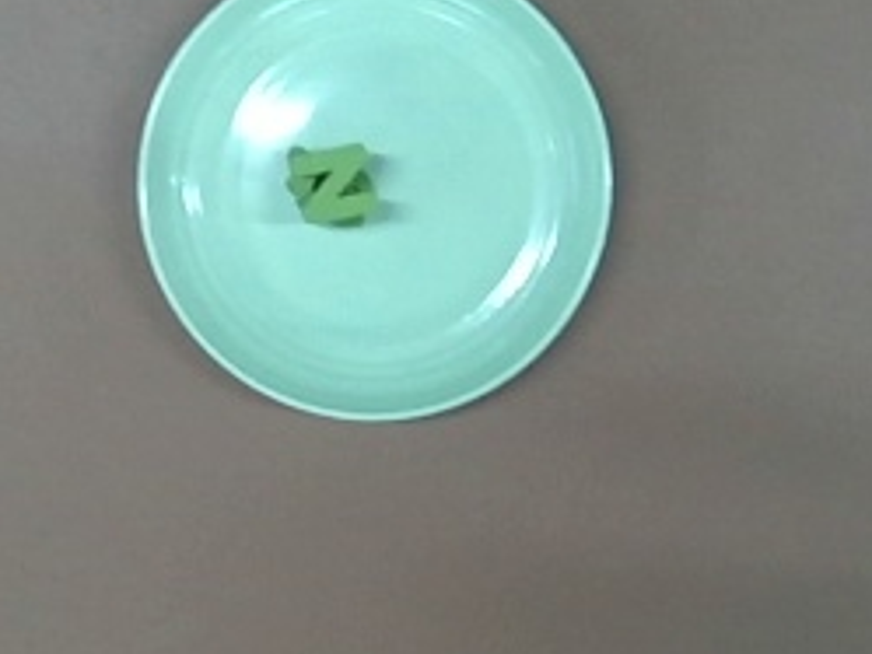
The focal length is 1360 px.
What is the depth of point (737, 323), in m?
0.60
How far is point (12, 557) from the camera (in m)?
0.63
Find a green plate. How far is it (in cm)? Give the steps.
Position in the image: (407, 54)
Endpoints: (138, 183), (611, 183)
Span in the image = 611 − 138 = 473 px
Physical span ≈ 20.1 cm
Depth = focal length × physical span ÷ span in the image = 1360 × 20.1 ÷ 473 = 57.8 cm
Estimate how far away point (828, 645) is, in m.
0.62
